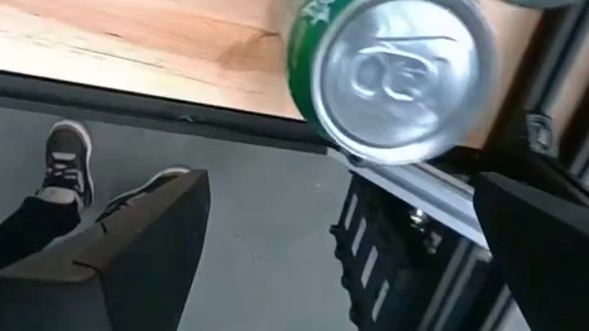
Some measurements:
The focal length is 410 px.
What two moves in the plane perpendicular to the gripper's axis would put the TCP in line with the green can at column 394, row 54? It's 0.014 m right and 0.030 m up in the gripper's frame.
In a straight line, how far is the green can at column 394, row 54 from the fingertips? It measures 0.042 m.
